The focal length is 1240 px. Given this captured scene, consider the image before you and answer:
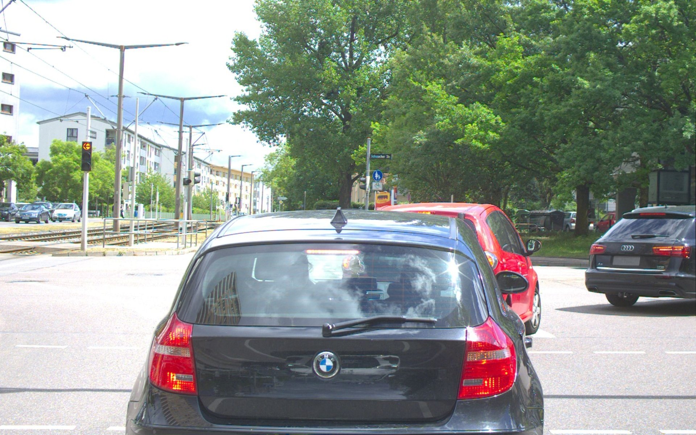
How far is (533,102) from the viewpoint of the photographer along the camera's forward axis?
44.6m

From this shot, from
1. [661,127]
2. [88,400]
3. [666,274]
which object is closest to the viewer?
[88,400]

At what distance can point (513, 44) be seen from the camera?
153ft

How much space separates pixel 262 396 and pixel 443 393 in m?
0.66

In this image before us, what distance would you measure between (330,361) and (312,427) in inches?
9.9

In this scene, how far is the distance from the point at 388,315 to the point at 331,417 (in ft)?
2.03

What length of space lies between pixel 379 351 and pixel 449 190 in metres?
45.7

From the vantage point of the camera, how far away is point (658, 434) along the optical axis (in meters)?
7.98

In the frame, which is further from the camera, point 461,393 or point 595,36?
point 595,36

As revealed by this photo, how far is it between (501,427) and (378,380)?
483mm

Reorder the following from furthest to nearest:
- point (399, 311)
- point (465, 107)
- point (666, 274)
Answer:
1. point (465, 107)
2. point (666, 274)
3. point (399, 311)

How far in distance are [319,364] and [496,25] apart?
4674 centimetres

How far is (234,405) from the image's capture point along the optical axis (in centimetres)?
455

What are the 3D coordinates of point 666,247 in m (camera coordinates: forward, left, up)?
(16.30, -4.20, -0.45)

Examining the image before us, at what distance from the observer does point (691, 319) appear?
1604cm

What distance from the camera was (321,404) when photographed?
4487 millimetres

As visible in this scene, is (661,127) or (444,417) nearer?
(444,417)

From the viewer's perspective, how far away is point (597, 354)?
472 inches

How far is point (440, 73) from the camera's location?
2091 inches

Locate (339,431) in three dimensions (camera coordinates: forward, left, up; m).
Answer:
(4.51, 0.02, -0.79)

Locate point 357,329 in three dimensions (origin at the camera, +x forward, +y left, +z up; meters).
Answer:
(4.68, -0.04, -0.43)

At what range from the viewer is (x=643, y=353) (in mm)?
12092
